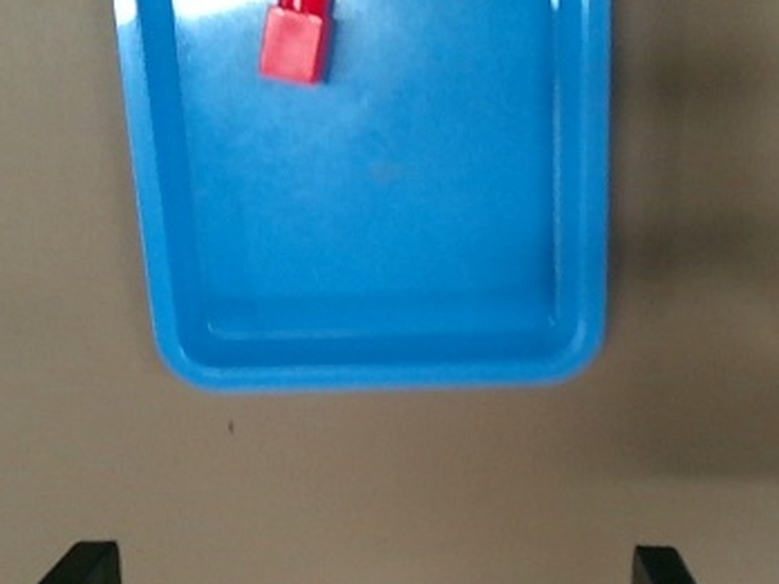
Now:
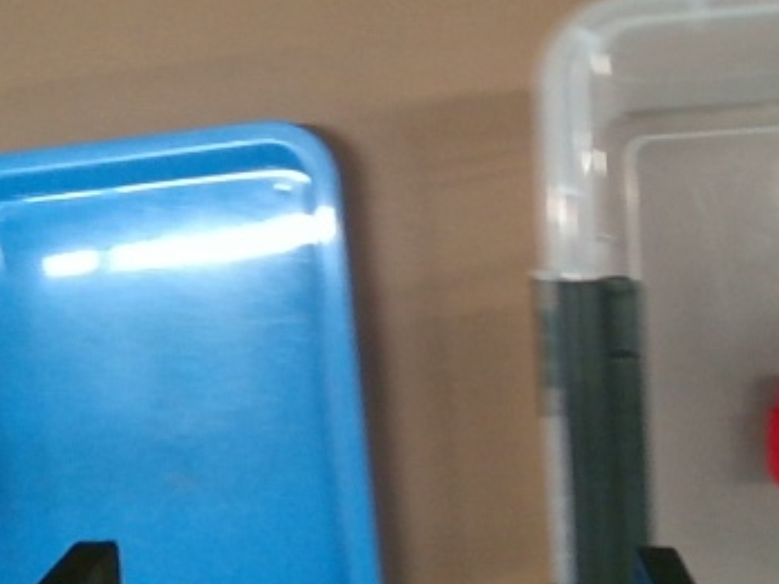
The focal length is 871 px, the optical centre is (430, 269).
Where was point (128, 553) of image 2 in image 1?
[323, 245]
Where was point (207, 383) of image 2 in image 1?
[425, 65]
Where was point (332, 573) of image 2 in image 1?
[540, 266]
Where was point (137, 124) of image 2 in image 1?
out of view
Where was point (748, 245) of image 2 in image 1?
out of view
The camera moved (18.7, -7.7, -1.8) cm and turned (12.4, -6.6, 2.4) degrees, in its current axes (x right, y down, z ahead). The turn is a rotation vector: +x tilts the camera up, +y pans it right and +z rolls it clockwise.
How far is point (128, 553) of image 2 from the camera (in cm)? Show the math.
Match in image 1: (323, 245)
Lens distortion: small
Without the rotation = (323, 245) rotated by (-12.4, 6.6, -2.4) degrees = (426, 438)
Disparity in x = 426 - 128 = 298 px
Pixels from centre = 426 - 430 = -4 px
Depth = (focal length · move right - pixels from centre · move ahead) / disparity = (871 · 18.7 - (-4) · (-1.8)) / 298 = (16287.7 - 7.2) / 298 = 16280.5 / 298 = 54.6 cm
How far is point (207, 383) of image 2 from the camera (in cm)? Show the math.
Match in image 1: (425, 65)
Lens distortion: small
Without the rotation = (425, 65) rotated by (-12.4, 6.6, -2.4) degrees = (520, 255)
Disparity in x = 520 - 207 = 313 px
Pixels from centre = 520 - 430 = 90 px
Depth = (focal length · move right - pixels from centre · move ahead) / disparity = (871 · 18.7 - 90 · (-1.8)) / 313 = (16287.7 - (-162)) / 313 = 16449.7 / 313 = 52.6 cm
